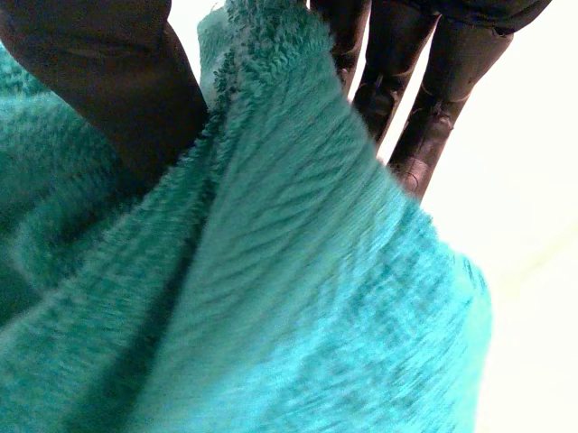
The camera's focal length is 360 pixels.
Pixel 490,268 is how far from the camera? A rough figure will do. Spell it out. four hundred ninety-five millimetres
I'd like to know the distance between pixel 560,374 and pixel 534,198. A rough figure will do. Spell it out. two hundred twenty-nine millimetres
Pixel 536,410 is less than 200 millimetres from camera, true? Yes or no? no
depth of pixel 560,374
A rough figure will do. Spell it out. four hundred twenty-five millimetres
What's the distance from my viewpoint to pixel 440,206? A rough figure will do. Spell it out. five hundred fifty-five millimetres
